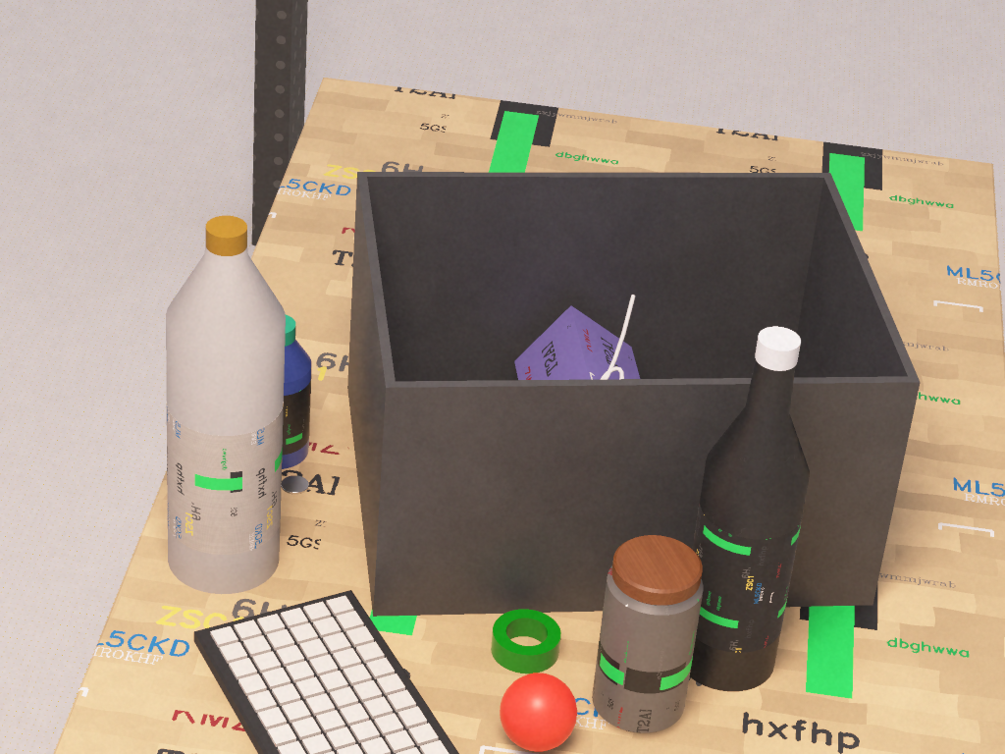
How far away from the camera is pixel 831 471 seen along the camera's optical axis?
1881mm

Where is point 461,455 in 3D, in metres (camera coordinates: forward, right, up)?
(1.830, -0.030, -0.058)

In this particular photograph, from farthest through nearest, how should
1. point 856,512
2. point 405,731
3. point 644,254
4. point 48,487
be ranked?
point 48,487, point 644,254, point 856,512, point 405,731

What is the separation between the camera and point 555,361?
6.790 ft

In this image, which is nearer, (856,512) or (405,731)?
(405,731)

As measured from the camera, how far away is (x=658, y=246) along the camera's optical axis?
209.5 cm

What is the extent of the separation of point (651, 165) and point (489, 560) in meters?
0.722

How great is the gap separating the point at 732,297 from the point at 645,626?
45.8 cm

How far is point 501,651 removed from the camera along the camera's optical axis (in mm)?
1871

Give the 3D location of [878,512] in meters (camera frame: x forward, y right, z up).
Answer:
(1.912, 0.292, -0.105)

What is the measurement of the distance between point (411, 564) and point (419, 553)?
0.012m

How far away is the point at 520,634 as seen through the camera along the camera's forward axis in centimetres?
190.6

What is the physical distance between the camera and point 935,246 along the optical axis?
2414 millimetres

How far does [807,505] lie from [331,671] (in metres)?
0.387

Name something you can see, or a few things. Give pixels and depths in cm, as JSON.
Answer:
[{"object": "ball", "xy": [538, 712], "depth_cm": 177.1}, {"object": "bottle", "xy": [225, 418], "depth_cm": 182.2}]

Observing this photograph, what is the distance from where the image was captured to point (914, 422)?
2.174 metres

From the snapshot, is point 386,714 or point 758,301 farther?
point 758,301

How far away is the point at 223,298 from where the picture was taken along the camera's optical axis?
1.781 metres
